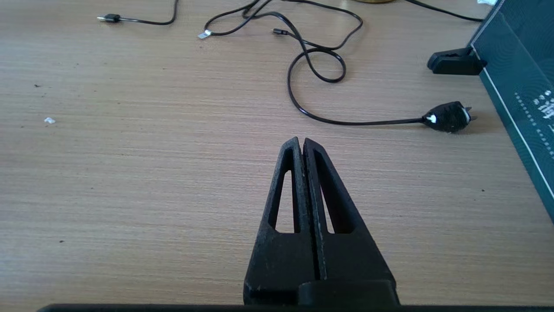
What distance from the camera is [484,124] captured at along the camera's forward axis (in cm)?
35.4

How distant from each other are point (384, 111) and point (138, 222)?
31.0 cm

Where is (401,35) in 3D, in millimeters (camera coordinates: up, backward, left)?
(193, -441, -196)

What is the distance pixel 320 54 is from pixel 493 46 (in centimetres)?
23.3

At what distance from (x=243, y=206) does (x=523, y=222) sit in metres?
0.291

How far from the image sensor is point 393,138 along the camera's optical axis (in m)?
0.336

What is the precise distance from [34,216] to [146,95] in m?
0.172

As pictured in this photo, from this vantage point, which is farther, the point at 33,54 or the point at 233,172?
the point at 33,54

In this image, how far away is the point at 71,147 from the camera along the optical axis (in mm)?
304

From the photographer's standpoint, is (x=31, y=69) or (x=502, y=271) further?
(x=31, y=69)

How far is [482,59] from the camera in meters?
0.395

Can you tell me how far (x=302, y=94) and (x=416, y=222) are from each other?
20.2 centimetres

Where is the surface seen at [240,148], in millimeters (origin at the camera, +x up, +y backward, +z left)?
(10, -315, 43)

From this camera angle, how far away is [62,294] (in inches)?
9.09

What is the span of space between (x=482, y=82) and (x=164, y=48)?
458 millimetres

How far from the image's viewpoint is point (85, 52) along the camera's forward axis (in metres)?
0.385

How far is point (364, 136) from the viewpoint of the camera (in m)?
0.335

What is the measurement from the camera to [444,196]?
0.299 meters

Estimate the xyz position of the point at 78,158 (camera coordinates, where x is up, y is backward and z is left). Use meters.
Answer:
(-0.001, -0.297, 0.216)

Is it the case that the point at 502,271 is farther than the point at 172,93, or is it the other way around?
the point at 172,93

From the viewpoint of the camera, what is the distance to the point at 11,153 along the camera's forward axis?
297 millimetres
